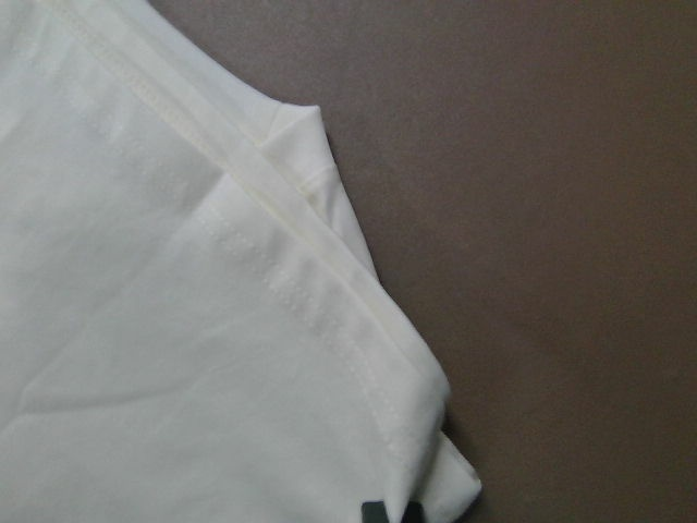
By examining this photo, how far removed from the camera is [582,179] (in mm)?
177

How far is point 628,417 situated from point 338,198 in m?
0.12

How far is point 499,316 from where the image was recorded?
0.17 m

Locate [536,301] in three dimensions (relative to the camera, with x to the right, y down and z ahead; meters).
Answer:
(0.065, 0.014, 0.174)

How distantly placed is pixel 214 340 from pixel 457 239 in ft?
0.30

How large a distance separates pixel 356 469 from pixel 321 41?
0.15m

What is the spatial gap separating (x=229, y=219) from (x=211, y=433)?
0.243 ft

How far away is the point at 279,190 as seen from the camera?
0.17 metres

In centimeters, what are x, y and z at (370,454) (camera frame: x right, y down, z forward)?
(0.7, 6.2, 15.9)

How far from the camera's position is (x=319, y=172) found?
0.577 ft

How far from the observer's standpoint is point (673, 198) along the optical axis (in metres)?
0.17

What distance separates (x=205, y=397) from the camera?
0.17 m

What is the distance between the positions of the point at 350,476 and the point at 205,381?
5.9 centimetres

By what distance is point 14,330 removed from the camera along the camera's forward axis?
0.18 metres

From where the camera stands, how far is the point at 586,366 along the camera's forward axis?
0.17m

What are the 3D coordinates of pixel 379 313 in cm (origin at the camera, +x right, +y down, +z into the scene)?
(1.0, 1.7, 16.2)

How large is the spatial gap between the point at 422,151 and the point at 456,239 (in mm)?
34

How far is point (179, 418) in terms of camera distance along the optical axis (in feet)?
0.57
